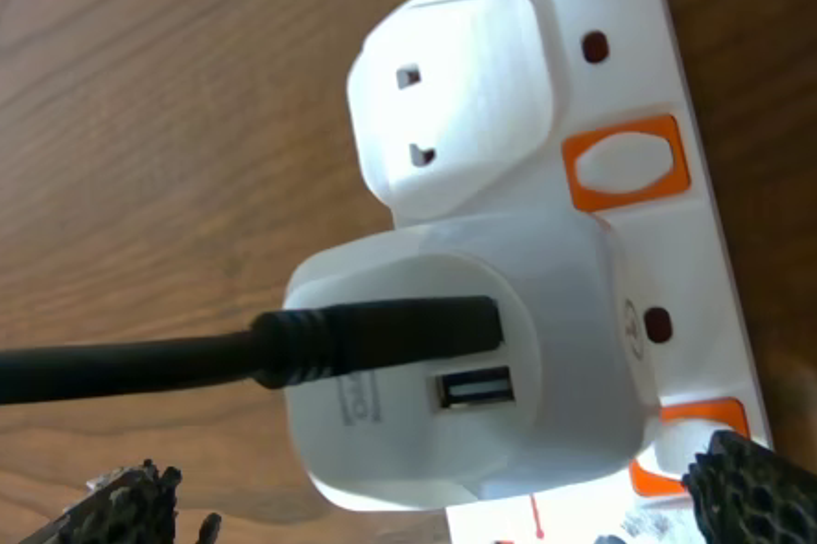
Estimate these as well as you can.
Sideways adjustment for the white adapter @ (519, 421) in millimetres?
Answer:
That's 16 mm to the right.
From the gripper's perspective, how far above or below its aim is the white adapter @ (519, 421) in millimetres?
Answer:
The white adapter @ (519, 421) is 15 mm up.
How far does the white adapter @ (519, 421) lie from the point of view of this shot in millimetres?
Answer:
Roughly 90 mm.
